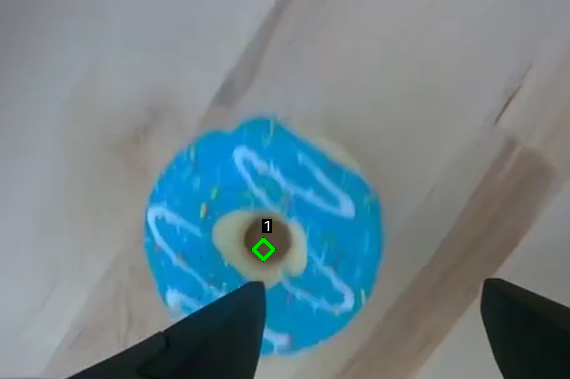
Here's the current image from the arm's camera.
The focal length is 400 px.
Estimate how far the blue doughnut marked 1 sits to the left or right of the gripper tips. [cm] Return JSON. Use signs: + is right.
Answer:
{"right_cm": -3.7}
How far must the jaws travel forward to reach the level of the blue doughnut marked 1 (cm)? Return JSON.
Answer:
{"estimate_cm": 2.9}
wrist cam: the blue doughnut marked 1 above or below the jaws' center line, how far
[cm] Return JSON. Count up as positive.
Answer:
{"up_cm": 0.2}
